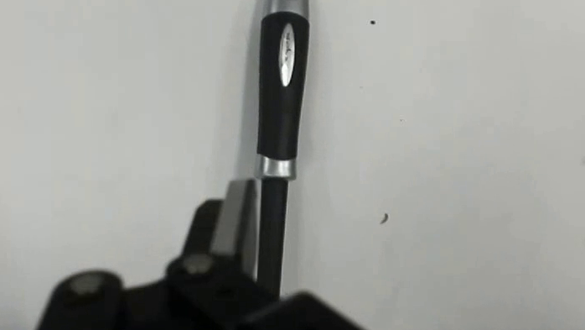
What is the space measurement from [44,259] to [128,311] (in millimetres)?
279

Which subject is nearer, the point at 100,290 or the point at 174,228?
the point at 100,290

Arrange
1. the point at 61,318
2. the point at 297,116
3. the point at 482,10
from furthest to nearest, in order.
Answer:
the point at 482,10, the point at 297,116, the point at 61,318

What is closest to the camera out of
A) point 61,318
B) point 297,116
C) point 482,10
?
point 61,318

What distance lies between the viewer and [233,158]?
1.244ft

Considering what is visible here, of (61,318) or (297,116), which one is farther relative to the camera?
(297,116)

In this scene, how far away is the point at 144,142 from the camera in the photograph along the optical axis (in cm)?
37.1

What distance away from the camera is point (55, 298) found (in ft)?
0.346

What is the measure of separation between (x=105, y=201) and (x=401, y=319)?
0.196 metres

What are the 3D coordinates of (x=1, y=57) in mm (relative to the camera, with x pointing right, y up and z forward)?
(-170, 63, 360)

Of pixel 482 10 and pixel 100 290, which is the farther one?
pixel 482 10

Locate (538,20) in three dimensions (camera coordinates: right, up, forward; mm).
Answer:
(170, 100, 417)

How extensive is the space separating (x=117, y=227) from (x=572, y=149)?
0.990ft

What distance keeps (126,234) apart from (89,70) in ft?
0.330

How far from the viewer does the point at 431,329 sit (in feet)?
1.298

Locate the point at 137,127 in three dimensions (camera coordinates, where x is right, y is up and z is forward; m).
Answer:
(-0.093, 0.023, 0.371)

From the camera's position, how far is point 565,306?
1.349 feet

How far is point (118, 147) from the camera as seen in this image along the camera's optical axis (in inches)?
14.51

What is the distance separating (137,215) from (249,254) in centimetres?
24.9

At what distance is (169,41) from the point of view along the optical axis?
376 millimetres

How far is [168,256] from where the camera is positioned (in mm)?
371

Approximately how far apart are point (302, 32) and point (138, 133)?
0.379ft

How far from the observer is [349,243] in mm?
389
